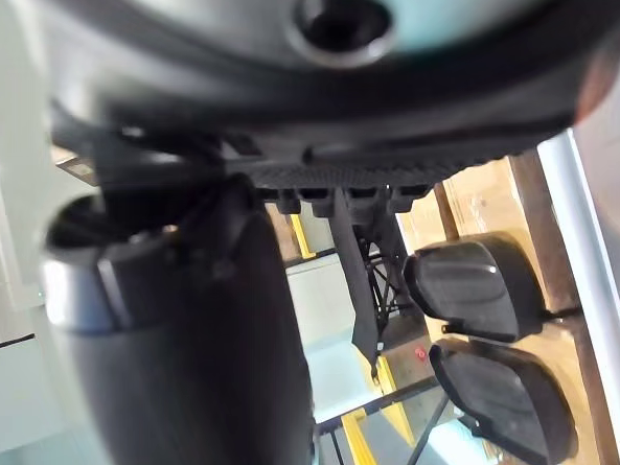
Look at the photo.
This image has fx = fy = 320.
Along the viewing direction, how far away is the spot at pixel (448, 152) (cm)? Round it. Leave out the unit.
6
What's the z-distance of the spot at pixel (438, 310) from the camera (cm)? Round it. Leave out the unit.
56
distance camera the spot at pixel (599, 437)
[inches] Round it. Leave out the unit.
14
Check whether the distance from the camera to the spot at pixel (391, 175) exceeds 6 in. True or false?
false
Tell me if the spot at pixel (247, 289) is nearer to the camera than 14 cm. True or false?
true
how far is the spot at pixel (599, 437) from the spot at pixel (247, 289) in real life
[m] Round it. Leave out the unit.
0.53
